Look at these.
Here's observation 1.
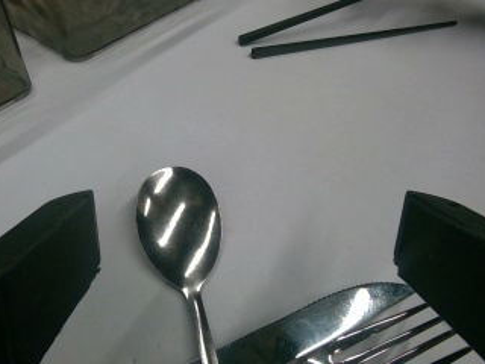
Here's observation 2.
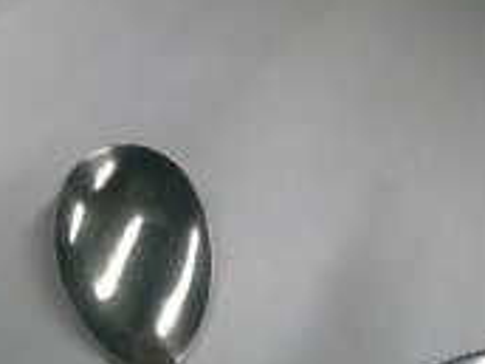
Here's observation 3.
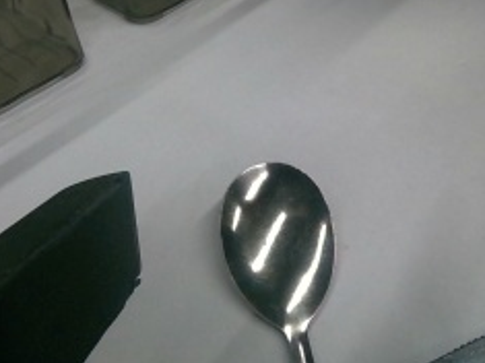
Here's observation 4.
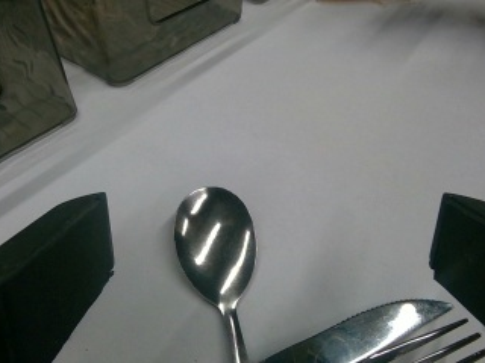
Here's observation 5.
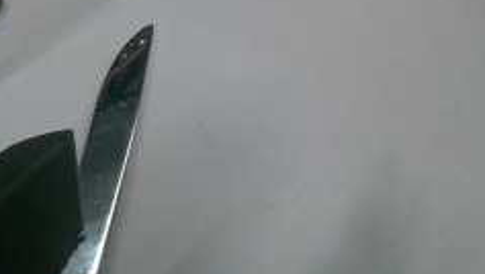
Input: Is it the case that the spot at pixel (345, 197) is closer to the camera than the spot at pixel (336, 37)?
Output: Yes
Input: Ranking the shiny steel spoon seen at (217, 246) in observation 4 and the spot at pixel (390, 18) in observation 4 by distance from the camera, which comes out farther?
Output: The spot at pixel (390, 18) in observation 4
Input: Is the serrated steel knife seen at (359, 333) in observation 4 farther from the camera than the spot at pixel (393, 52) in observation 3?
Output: No
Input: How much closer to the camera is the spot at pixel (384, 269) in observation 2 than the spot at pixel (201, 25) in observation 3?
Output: 66 mm
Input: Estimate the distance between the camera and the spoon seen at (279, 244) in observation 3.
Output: 138 mm
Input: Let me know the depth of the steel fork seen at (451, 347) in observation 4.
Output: 129 mm
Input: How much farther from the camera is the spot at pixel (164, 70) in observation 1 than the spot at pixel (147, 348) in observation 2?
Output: 81 mm
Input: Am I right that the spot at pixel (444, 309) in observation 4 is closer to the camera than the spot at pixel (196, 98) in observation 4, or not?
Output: Yes
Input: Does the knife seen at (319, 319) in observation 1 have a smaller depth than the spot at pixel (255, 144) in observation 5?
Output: Yes
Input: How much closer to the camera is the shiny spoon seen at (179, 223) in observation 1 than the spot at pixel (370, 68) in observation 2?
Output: 65 mm
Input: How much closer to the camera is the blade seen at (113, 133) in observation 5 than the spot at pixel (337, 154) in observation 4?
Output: 46 mm
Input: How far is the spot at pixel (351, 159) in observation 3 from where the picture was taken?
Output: 170 mm
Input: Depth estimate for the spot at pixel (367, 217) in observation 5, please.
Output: 144 mm
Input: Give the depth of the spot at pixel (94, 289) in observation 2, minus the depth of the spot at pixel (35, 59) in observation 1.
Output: -61 mm
